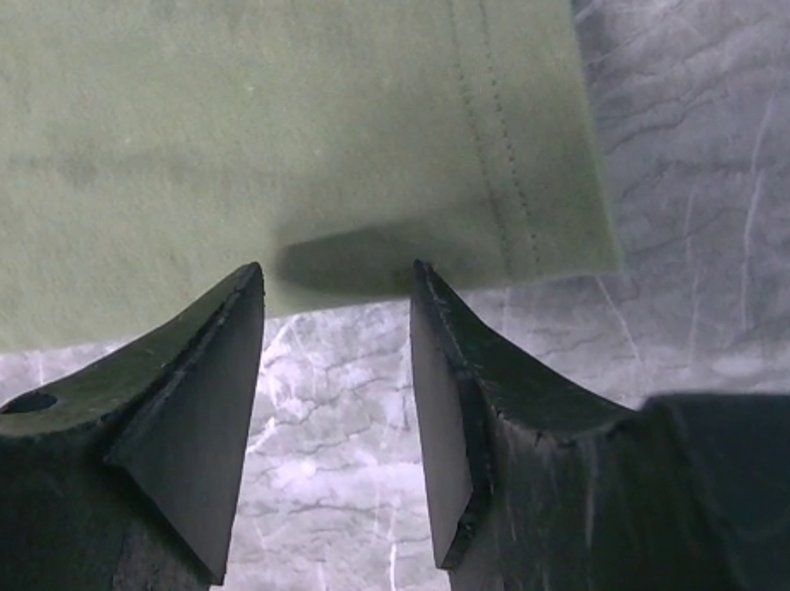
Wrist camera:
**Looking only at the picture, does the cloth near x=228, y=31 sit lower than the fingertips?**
No.

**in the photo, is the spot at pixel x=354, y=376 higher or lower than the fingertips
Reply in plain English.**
The spot at pixel x=354, y=376 is lower in the photo.

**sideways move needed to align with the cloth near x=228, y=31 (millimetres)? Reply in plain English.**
My estimate is 25mm left.

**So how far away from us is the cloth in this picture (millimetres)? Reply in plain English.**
Roughly 156mm.

